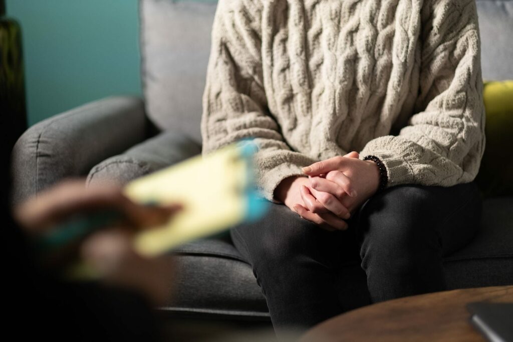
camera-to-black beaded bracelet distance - 1.61m
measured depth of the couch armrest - 1.82m
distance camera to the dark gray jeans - 1.52m
